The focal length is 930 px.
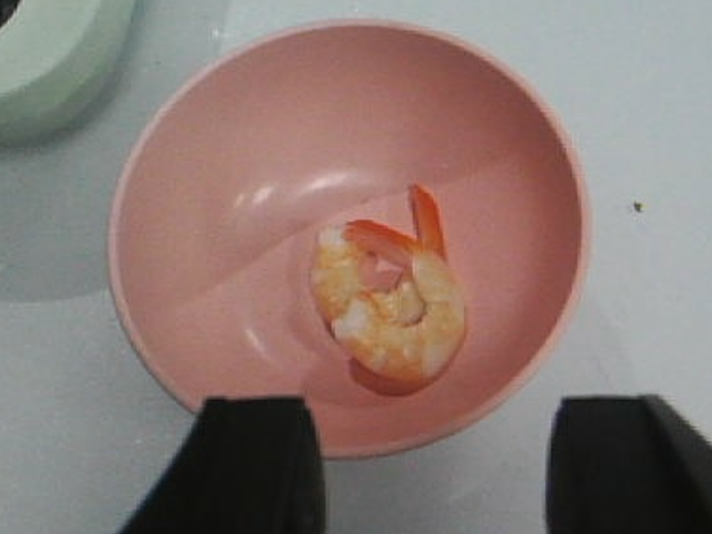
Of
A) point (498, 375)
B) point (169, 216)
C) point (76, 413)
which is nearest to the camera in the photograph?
point (498, 375)

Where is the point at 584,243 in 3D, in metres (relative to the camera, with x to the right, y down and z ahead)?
(0.064, -0.007, 0.260)

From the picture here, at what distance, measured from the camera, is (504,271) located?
0.974 ft

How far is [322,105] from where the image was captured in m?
0.31

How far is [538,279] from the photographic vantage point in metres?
0.28

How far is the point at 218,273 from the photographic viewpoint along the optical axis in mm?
305

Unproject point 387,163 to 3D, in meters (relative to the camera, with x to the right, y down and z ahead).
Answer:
(0.011, -0.036, 0.320)

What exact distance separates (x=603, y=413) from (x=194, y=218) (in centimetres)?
21.3

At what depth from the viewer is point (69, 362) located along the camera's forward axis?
0.32 m

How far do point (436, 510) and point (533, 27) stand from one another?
185 millimetres

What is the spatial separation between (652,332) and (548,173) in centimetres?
6.7

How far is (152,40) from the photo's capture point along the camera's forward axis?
0.37m

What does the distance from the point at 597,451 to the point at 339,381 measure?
7.99 inches

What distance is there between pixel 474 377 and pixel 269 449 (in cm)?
18.7

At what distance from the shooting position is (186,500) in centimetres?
9.0

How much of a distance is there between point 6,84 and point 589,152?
19.6 centimetres

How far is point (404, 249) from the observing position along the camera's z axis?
30.6 cm

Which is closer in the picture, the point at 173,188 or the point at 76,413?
the point at 173,188

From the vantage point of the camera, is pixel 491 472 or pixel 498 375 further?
pixel 491 472

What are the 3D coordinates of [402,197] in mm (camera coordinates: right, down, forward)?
(16, -24, 321)

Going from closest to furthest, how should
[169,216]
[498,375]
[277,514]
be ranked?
[277,514] < [498,375] < [169,216]

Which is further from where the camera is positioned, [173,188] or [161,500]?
[173,188]

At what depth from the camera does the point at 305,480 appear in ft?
0.33
